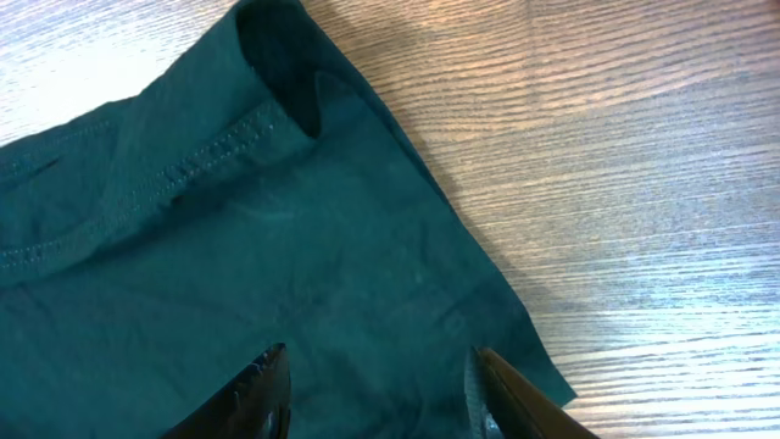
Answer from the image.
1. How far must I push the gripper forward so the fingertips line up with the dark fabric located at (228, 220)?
About 12.8 centimetres, forward only.
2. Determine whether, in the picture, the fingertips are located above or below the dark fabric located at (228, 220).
In the picture, the fingertips are below the dark fabric located at (228, 220).
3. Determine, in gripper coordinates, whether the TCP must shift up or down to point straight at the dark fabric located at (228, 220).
Go down.
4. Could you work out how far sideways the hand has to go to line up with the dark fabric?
My estimate is 8.9 centimetres to the left.
